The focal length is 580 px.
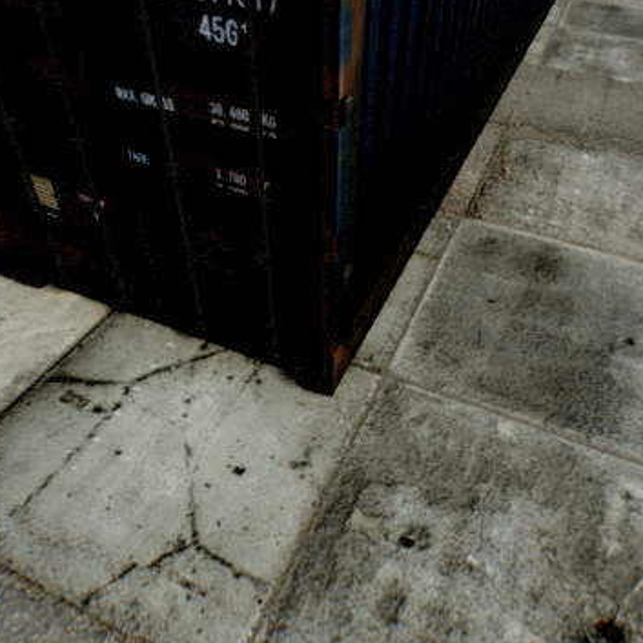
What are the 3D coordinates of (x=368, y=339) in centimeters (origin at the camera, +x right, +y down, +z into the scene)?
(34, 11, 405)

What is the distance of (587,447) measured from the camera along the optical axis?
3429 mm

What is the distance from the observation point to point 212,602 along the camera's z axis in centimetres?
288

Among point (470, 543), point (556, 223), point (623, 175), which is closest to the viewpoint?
point (470, 543)

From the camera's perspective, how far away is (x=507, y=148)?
5988mm

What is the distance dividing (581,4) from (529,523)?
10185mm

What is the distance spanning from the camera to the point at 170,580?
9.70 feet

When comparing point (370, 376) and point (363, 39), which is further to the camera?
point (370, 376)

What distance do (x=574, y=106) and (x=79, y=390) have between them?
627cm

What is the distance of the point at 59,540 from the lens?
3104 mm

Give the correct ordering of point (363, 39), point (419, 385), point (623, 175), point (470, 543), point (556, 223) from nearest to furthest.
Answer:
1. point (363, 39)
2. point (470, 543)
3. point (419, 385)
4. point (556, 223)
5. point (623, 175)

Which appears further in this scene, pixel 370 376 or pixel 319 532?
pixel 370 376

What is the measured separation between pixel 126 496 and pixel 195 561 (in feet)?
1.80

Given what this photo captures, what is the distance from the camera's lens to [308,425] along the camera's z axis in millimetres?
3561

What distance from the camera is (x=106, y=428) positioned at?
3559 millimetres

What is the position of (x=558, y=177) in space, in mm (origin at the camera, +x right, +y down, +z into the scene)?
(2366, -1443, 5569)

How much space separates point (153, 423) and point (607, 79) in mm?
7243

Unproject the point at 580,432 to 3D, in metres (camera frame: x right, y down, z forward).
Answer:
(1.57, 0.66, 3.50)

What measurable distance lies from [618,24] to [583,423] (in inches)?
334

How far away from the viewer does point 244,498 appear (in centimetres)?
324

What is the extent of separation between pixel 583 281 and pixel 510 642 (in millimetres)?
2751

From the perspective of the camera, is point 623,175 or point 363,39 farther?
point 623,175

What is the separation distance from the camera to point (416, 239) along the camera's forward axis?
4.82 m
